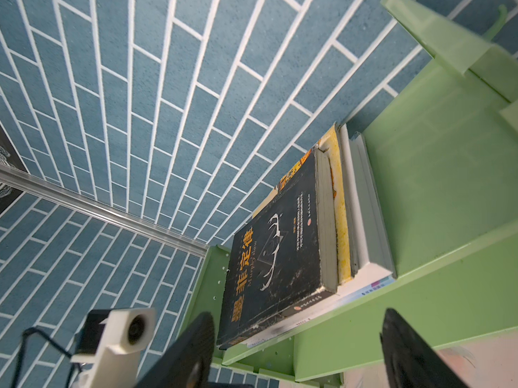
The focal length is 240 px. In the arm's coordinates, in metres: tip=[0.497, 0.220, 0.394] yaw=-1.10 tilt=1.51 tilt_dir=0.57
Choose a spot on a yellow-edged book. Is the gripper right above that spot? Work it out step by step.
Yellow-edged book: pixel (339, 221)
Going straight down, the gripper lands at: (457, 386)
Offset right in the image ≈ -0.018 m
Offset up in the image ≈ 0.111 m
Image right, in the arm's axes = (cos(yaw), sin(yaw)) = (cos(-1.10), sin(-1.10)) = (0.454, -0.891)
Image up, in the arm's axes = (-sin(yaw), cos(yaw)) = (0.891, 0.454)
Move = offset right × image right + offset up × image up = -0.018 × (0.454, -0.891) + 0.111 × (0.891, 0.454) = (0.091, 0.066) m
New position = tip + move = (0.497, 0.220) + (0.091, 0.066) = (0.588, 0.286) m
Length of the move = √(0.091² + 0.066²) = 0.112 m
Lined up (within 0.02 m)? 0.112 ≥ 0.02, so no
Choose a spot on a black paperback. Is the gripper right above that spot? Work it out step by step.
Black paperback: pixel (278, 258)
Going straight down, the gripper lands at: (457, 386)
Offset right in the image ≈ -0.081 m
Offset up in the image ≈ 0.105 m
Image right, in the arm's axes = (cos(yaw), sin(yaw)) = (cos(-1.10), sin(-1.10)) = (0.454, -0.891)
Image up, in the arm's axes = (-sin(yaw), cos(yaw)) = (0.891, 0.454)
Move = offset right × image right + offset up × image up = -0.081 × (0.454, -0.891) + 0.105 × (0.891, 0.454) = (0.057, 0.120) m
New position = tip + move = (0.497, 0.220) + (0.057, 0.120) = (0.554, 0.340) m
Length of the move = √(0.057² + 0.120²) = 0.133 m
Lined up (within 0.02 m)? 0.133 ≥ 0.02, so no
